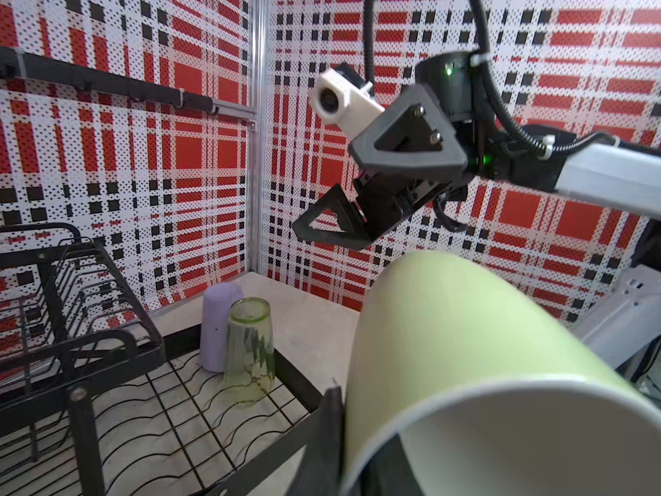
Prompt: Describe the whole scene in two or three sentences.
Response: A gripper at the bottom of the view holds a pale green cup close to the camera, beside a black wire dish rack where a lilac tumbler and a clear green glass stand. Another robot arm with a dark angular gripper and a small white camera reaches in from the right. Plaid panels enclose the light-coloured work surface.

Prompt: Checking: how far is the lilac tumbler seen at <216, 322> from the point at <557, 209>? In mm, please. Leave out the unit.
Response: 714

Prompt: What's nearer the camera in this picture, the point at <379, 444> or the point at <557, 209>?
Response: point at <379, 444>

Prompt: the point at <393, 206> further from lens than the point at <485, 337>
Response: yep

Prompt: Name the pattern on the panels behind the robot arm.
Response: Plaid, in red, black and white

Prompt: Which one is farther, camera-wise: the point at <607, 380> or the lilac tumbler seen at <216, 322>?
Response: lilac tumbler seen at <216, 322>

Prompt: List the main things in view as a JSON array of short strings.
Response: ["pale green cup", "lilac tumbler", "clear green glass", "black wire dish rack", "robot arm with dark gripper", "small white camera", "plaid panels", "light-coloured work surface"]

